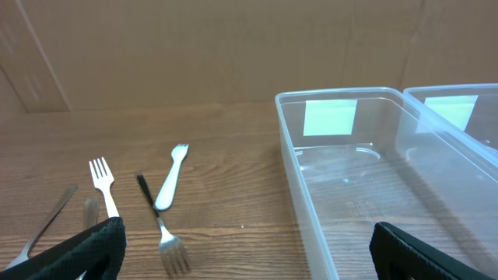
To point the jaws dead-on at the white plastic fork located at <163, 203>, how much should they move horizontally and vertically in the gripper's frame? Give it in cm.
11.3 to the left, then 14.8 down
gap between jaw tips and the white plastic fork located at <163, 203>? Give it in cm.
26.8
